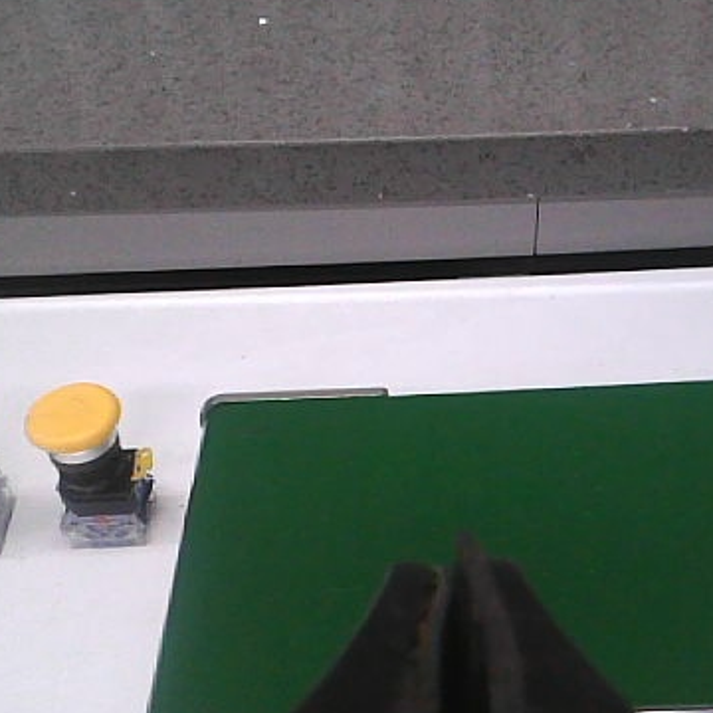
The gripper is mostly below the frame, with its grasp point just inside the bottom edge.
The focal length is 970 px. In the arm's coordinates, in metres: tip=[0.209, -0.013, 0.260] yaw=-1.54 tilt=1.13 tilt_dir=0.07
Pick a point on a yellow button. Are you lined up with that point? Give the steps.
Yellow button: pixel (76, 416)
Spot straight below the gripper: below the picture
Gap right in the picture: about -0.163 m
Gap up in the picture: about 0.219 m
Picture right, in the arm's axes = (cos(yaw), sin(yaw)) = (cos(-1.54), sin(-1.54)) = (0.031, -1.000)
Picture up, in the arm's axes = (-sin(yaw), cos(yaw)) = (1.000, 0.031)
Move = gap right * picture right + gap up * picture up = -0.163 * (0.031, -1.000) + 0.219 * (1.000, 0.031) = (0.214, 0.170) m
Target = tip + move = (0.209, -0.013) + (0.214, 0.170) = (0.423, 0.157) m
Distance to move = sqrt(0.214^2 + 0.170^2) = 0.273 m
Lined up (within 0.02 m)? 0.273 >= 0.02, so no
